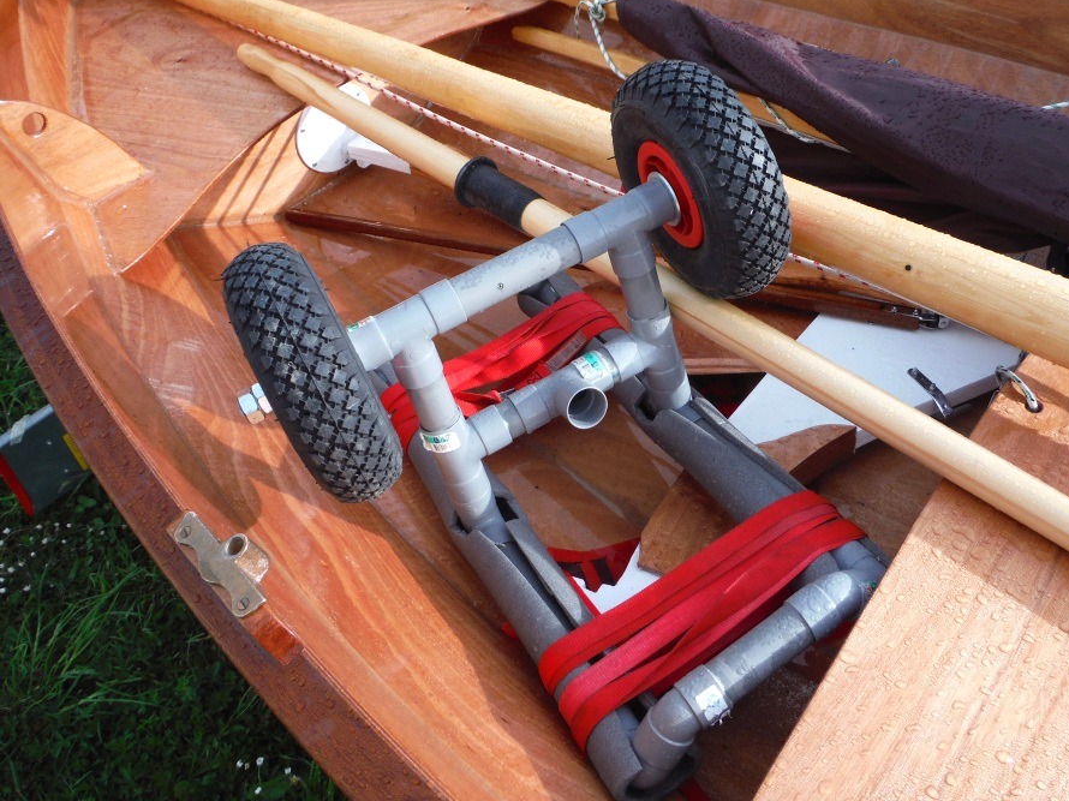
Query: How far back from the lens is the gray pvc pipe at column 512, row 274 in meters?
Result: Approximately 1.25 meters
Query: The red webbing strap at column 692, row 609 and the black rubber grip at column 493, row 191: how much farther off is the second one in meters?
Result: Approximately 0.33 meters
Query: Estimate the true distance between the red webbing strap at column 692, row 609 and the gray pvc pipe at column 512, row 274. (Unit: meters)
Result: Approximately 0.36 meters
